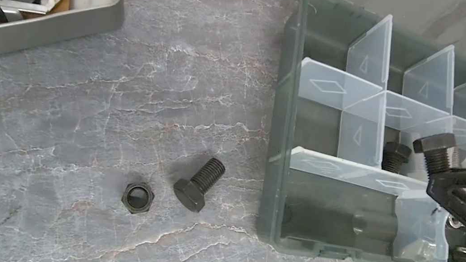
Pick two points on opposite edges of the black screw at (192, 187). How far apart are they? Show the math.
Physical size ≈ 4.1 cm
Edges: (183, 204), (211, 158)
Size in the image = √((211 − 183)² + (204 − 158)²) = 54 px
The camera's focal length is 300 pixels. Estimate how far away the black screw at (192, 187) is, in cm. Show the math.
Distance from the camera = focal length × physical size ÷ size in the image = 300 × 4.1 ÷ 54 = 22.8 cm
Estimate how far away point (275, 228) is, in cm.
21.0
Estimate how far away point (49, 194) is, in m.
0.210
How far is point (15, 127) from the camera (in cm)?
20.8
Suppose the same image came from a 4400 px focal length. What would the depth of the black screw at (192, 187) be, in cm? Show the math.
Distance from the camera = focal length × physical size ÷ size in the image = 4400 × 4.1 ÷ 54 = 334.1 cm
